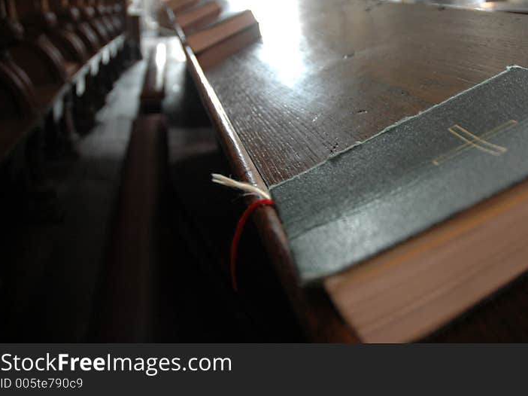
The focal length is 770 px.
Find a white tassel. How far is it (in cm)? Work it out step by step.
Pixel: (239, 185)
Edges: (210, 175), (270, 196)
Size in the image = sqrt((270 - 210)^2 + (196 - 175)^2) = 64 px
Real size ≈ 2.8 cm
Depth = focal length * real size / size in the image = 770 * 2.8 / 64 = 33.7 cm
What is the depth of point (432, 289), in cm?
28.6
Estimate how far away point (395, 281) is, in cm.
28.3
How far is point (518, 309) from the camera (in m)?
0.292
